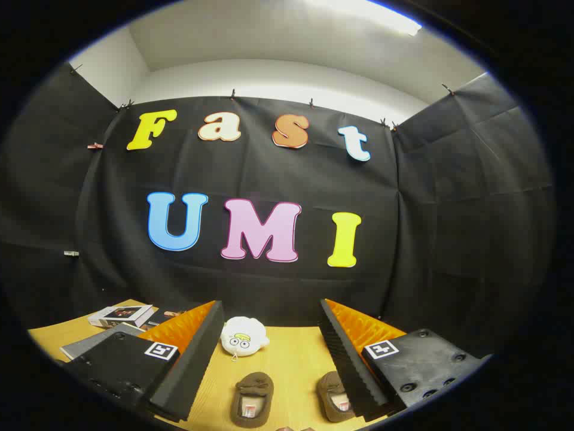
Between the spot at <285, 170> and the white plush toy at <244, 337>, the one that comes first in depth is the white plush toy at <244, 337>.
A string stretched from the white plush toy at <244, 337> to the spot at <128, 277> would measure 749 mm.
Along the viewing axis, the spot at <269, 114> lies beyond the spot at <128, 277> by 289 mm.
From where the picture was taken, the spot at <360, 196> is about 1043 mm away.
